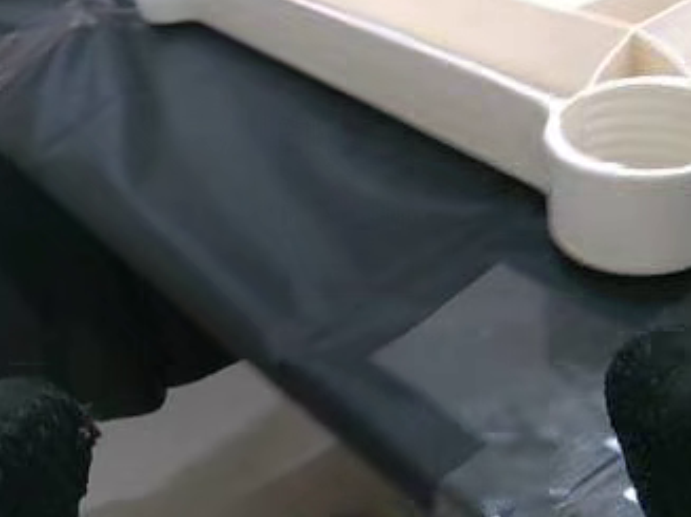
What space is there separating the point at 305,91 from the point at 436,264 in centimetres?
14.3

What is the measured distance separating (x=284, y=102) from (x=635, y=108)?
16.3cm

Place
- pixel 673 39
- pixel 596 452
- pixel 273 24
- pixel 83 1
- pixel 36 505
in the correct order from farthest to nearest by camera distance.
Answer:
pixel 83 1 > pixel 273 24 > pixel 673 39 > pixel 596 452 > pixel 36 505

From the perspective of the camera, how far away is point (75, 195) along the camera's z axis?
1.203ft

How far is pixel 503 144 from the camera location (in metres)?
0.286

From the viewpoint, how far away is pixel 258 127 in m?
0.358

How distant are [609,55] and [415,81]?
72 millimetres

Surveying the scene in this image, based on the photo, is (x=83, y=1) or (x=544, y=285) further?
(x=83, y=1)

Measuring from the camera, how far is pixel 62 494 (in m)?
0.087

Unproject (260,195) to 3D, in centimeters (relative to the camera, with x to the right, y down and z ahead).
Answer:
(-3.1, -2.3, 31.6)

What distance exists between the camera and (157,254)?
0.310 meters

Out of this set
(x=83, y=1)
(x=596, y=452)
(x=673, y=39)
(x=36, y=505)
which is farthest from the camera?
(x=83, y=1)

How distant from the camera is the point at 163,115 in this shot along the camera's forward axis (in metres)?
0.389

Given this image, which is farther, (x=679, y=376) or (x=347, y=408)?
(x=347, y=408)

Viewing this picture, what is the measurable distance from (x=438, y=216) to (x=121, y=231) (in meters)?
0.129

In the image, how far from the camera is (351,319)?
0.814 feet

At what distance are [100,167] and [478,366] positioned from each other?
0.210 m

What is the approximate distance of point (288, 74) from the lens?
1.287 feet

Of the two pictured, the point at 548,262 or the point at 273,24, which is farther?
the point at 273,24

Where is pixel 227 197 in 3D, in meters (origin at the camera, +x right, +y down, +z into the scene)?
(-0.044, -0.022, 0.320)

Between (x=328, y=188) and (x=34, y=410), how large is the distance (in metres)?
0.230

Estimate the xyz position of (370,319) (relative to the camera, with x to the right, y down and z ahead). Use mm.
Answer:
(7, 18, 246)

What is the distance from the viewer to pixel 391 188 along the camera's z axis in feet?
0.980
